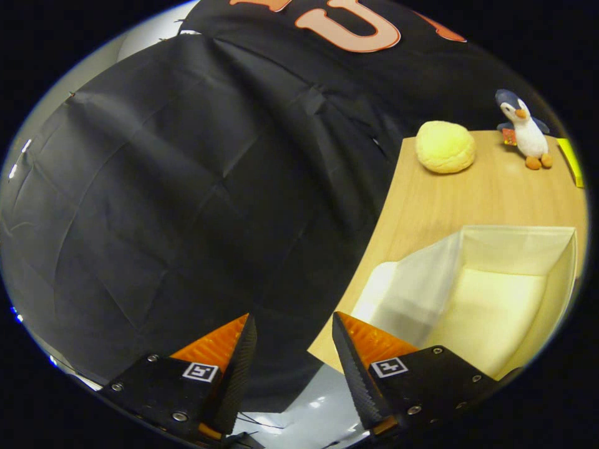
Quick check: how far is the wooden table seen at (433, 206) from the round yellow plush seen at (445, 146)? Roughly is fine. approx. 17 centimeters
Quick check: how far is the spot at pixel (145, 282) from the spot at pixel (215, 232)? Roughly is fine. approx. 31 centimeters
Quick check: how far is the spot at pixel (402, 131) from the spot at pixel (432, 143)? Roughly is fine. approx. 55 centimeters
